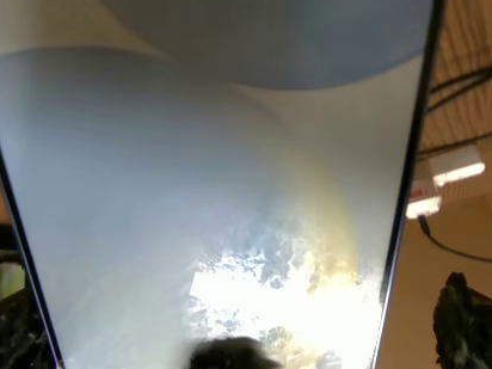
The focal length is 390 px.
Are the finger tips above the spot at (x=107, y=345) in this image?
yes

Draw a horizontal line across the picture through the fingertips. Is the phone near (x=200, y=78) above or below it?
above

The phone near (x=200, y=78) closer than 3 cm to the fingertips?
no

